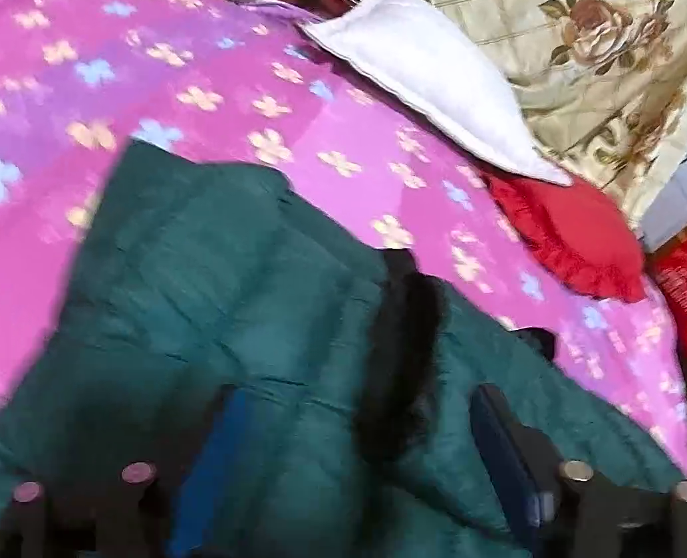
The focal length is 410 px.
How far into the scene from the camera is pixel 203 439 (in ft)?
0.28

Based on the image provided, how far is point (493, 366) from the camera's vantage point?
195mm

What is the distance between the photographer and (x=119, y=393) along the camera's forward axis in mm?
130

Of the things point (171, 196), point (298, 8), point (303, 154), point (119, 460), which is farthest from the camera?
point (298, 8)

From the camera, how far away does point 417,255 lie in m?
0.36

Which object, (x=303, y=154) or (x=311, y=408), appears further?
(x=303, y=154)

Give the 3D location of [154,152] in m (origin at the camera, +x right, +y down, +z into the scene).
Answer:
(-0.099, -0.066, 0.191)

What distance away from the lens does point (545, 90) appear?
734 millimetres

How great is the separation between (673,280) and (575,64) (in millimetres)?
763

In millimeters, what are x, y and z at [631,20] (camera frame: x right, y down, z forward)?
(587, -542, 560)

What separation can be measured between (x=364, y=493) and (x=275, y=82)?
0.40m

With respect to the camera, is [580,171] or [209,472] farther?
[580,171]

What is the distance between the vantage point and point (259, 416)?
0.505ft

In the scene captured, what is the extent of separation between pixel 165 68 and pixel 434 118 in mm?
350

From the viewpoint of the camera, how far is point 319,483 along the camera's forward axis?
0.481 ft

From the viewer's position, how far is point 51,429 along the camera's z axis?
0.11 metres

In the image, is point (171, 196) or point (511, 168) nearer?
point (171, 196)

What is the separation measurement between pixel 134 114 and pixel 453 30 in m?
0.57

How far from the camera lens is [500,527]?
0.515ft

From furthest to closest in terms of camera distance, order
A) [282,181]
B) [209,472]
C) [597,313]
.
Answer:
[597,313], [282,181], [209,472]

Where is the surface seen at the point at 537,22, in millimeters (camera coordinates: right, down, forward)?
(398, -542, 663)

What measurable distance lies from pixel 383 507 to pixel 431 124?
53.0 centimetres

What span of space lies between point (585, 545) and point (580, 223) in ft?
1.86
